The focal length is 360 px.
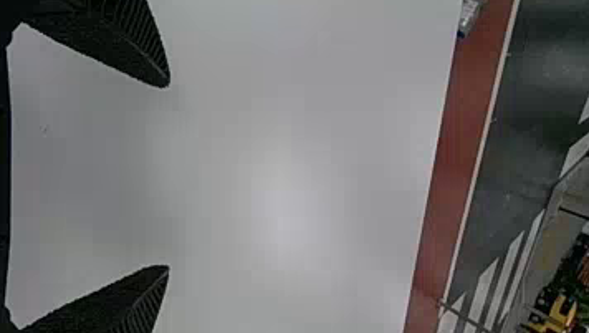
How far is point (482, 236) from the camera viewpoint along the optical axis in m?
3.64

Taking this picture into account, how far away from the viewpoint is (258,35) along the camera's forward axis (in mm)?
277

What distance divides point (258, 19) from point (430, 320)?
149.37 inches

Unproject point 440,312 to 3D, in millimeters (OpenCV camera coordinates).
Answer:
(1494, 1486, 3530)

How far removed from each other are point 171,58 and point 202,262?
168 millimetres

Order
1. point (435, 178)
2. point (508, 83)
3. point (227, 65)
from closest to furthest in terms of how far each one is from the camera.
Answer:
point (227, 65) → point (435, 178) → point (508, 83)

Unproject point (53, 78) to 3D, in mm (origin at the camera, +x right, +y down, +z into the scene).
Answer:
(-132, -48, 203)

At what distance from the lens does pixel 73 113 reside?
8.42 inches

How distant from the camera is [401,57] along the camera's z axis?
1.312ft

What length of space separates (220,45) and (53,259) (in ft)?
0.59

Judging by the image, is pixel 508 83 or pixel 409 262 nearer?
pixel 409 262

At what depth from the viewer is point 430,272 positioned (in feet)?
9.79

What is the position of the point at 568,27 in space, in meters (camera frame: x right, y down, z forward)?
(2.680, -1.362, 3.381)

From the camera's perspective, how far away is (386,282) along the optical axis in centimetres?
55.9

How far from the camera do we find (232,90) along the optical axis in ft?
0.91

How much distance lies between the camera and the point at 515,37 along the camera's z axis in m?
2.61

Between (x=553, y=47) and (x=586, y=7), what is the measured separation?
0.85 metres

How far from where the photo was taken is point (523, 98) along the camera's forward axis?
3153 mm

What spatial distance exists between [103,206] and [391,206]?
0.36m

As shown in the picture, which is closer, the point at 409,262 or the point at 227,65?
the point at 227,65

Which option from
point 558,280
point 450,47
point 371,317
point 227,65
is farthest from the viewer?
point 558,280

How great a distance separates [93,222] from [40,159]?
0.05 meters

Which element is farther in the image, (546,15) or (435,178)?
(546,15)
